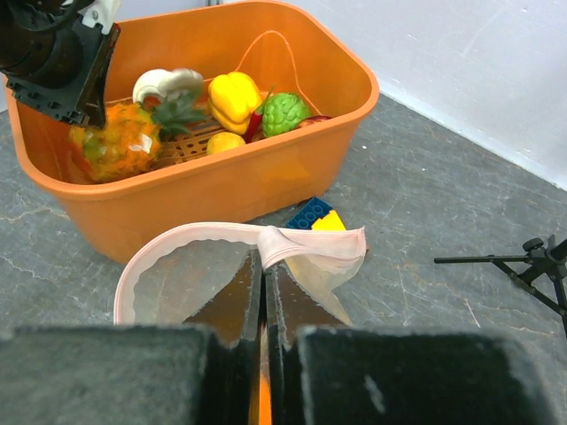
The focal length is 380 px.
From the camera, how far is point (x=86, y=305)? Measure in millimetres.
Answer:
Approximately 418 millimetres.
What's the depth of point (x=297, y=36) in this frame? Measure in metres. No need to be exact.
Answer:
About 0.54 metres.
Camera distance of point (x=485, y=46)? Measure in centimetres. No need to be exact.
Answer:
The depth is 59 centimetres.
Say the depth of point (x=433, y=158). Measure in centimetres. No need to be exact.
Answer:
That's 62 centimetres.
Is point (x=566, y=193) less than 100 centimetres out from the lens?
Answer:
yes
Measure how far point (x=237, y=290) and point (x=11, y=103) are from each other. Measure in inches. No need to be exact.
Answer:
About 15 inches, straight-line.
